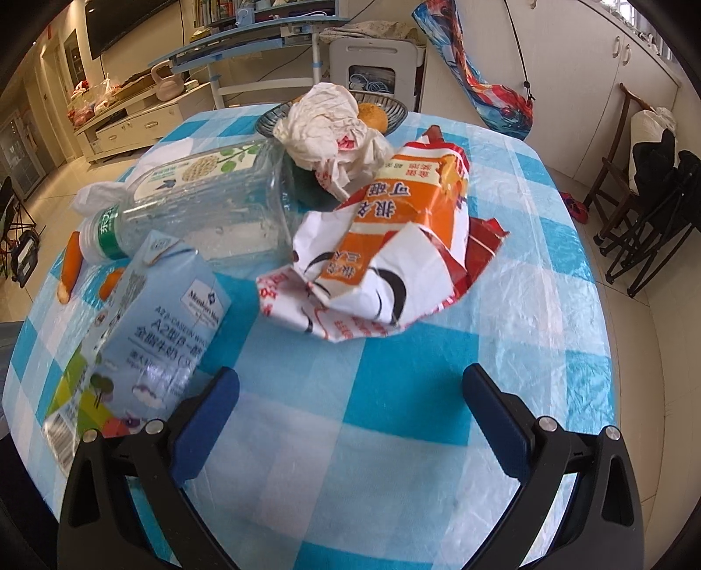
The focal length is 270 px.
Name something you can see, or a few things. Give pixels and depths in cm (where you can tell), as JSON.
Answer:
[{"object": "clear bottle", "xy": [210, 206]}, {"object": "crumpled snack bag", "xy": [394, 254], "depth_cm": 9.8}, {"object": "milk carton", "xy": [145, 333], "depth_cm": 8.3}]

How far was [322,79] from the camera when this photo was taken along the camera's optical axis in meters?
0.87

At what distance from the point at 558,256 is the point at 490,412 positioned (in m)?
0.13

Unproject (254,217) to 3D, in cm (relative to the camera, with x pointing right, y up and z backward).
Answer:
(-4.5, 3.7, -11.9)

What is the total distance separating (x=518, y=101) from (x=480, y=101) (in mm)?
151

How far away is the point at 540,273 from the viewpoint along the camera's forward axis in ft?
0.45

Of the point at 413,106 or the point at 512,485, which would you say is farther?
the point at 413,106

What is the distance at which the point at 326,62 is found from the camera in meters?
0.81

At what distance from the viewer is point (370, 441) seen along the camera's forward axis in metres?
0.10

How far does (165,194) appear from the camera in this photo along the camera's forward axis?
104mm

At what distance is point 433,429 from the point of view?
0.323 ft

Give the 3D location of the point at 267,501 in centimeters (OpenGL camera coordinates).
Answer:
(-3.5, -8.7, -8.6)

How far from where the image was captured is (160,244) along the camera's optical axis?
0.320 feet

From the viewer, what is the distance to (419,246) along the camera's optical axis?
9.9cm

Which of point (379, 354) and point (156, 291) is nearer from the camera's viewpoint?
point (156, 291)

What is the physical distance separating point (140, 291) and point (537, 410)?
181mm

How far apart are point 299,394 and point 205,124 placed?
0.36 metres

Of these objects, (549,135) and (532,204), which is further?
(549,135)
